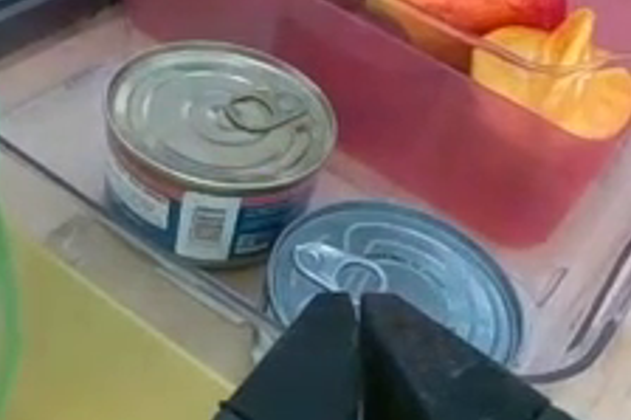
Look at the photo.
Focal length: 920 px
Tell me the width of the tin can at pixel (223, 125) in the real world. roughly 79mm
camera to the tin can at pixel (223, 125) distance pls roughly 339mm
